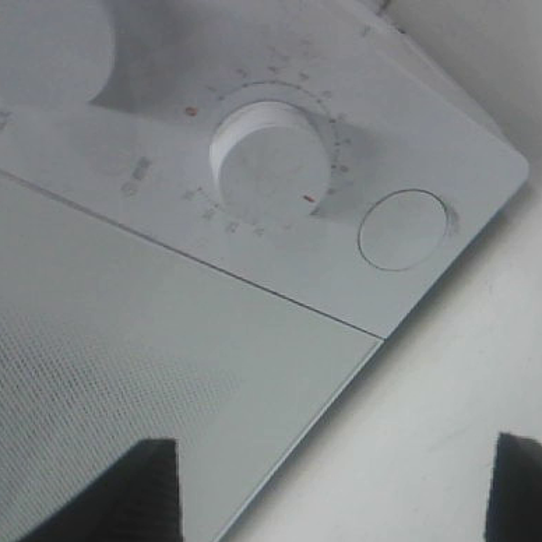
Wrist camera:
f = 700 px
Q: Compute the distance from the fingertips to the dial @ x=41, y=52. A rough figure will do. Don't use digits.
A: one hundred thirty-nine millimetres
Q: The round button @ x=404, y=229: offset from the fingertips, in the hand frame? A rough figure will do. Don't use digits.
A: right thirty-one millimetres / up six millimetres / forward one hundred fifty-four millimetres
